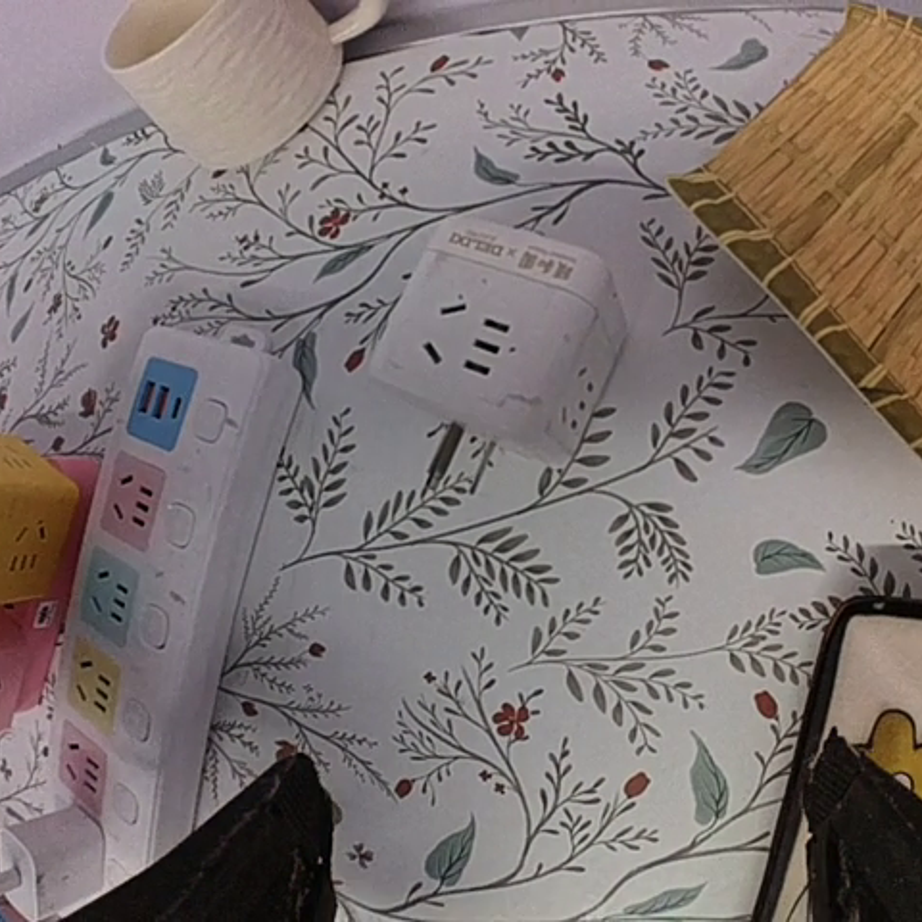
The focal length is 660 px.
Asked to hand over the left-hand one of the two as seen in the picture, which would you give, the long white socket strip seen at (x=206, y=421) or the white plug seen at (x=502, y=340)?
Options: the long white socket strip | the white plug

the long white socket strip

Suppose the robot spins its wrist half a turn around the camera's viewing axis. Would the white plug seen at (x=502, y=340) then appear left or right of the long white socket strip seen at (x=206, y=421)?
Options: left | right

left

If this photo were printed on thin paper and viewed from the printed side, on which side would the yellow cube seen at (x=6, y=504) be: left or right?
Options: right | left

left

